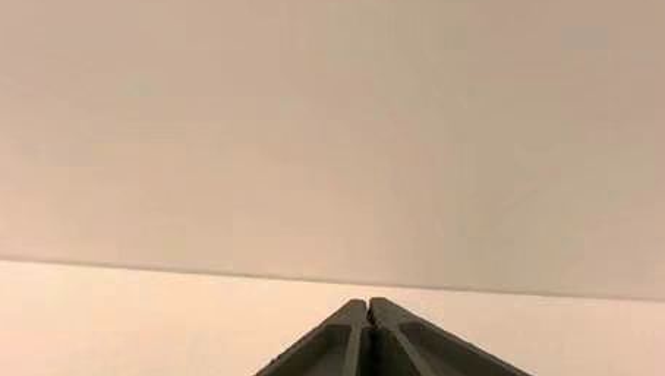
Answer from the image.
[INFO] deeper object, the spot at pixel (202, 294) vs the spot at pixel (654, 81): The spot at pixel (202, 294).
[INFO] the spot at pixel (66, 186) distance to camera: 67.8 centimetres.
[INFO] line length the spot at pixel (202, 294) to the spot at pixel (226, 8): 29.8 centimetres.
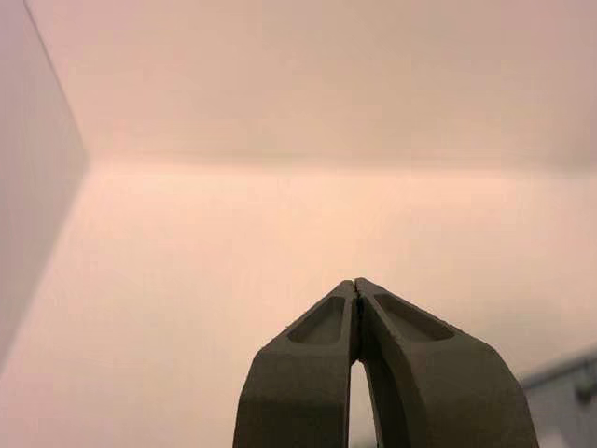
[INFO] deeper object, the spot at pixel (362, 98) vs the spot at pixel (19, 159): The spot at pixel (362, 98).
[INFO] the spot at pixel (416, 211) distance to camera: 59.3 centimetres.
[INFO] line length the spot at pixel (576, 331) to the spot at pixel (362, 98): 41.5 centimetres.
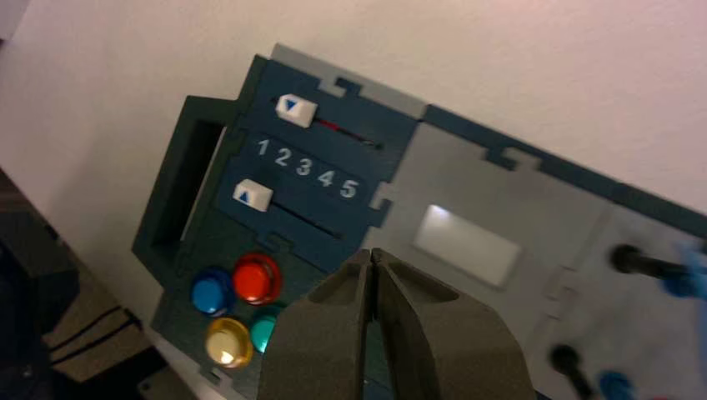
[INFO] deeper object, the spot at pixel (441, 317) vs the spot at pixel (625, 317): The spot at pixel (625, 317).
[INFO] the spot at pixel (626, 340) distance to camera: 16.4 centimetres.
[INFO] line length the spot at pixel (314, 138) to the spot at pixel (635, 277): 17.4 centimetres.
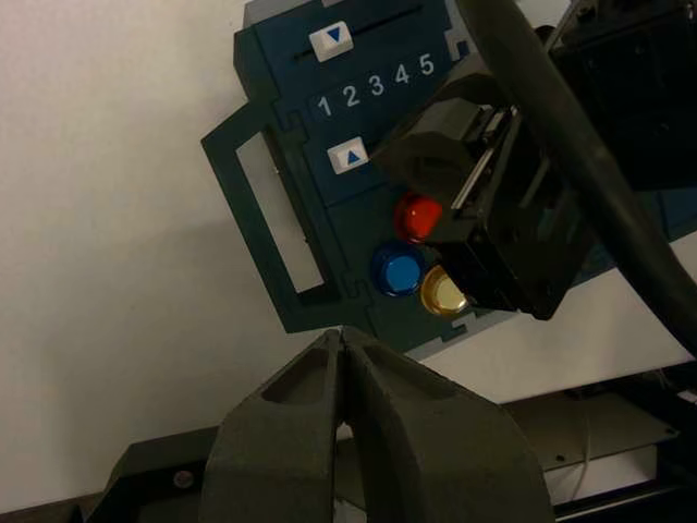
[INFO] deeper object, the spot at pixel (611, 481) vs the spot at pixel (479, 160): The spot at pixel (611, 481).
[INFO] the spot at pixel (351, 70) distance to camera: 24.8 centimetres.
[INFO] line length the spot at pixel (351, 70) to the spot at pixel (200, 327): 21.0 centimetres.
